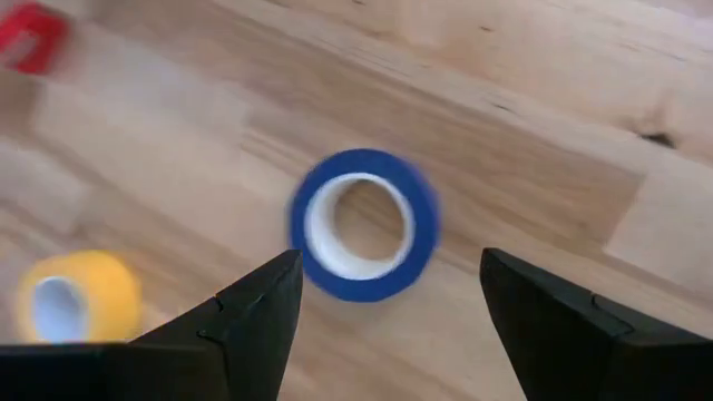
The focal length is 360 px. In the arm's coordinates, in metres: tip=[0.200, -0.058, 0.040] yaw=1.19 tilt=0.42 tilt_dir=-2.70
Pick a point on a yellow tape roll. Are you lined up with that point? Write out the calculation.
Yellow tape roll: at (80, 290)
Going straight down, the gripper lands at: (415, 242)
Gap right in the image ≈ -0.179 m
Gap up in the image ≈ -0.037 m
Image right, in the arm's axes = (cos(yaw), sin(yaw)) = (cos(1.19), sin(1.19)) = (0.372, 0.928)
Image up, in the arm's axes = (-sin(yaw), cos(yaw)) = (-0.928, 0.372)
Move = gap right × image right + gap up × image up = -0.179 × (0.372, 0.928) + (-0.037) × (-0.928, 0.372) = (-0.032, -0.180) m
Goal = tip + move = (0.200, -0.058) + (-0.032, -0.180) = (0.168, -0.238) m
Distance to move = √((-0.032)² + (-0.180)²) = 0.183 m
Lined up (within 0.02 m)? 0.183 ≥ 0.02, so no
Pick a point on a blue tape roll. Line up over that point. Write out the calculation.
Blue tape roll: at (362, 280)
Going straight down, the gripper lands at: (415, 242)
Gap right in the image ≈ -0.021 m
Gap up in the image ≈ -0.016 m
Image right, in the arm's axes = (cos(yaw), sin(yaw)) = (cos(1.19), sin(1.19)) = (0.372, 0.928)
Image up, in the arm's axes = (-sin(yaw), cos(yaw)) = (-0.928, 0.372)
Move = gap right × image right + gap up × image up = -0.021 × (0.372, 0.928) + (-0.016) × (-0.928, 0.372) = (0.007, -0.025) m
Goal = tip + move = (0.200, -0.058) + (0.007, -0.025) = (0.207, -0.083) m
Distance to move = √(0.007² + (-0.025)²) = 0.026 m
Lined up already (within 0.02 m)? 0.026 ≥ 0.02, so no
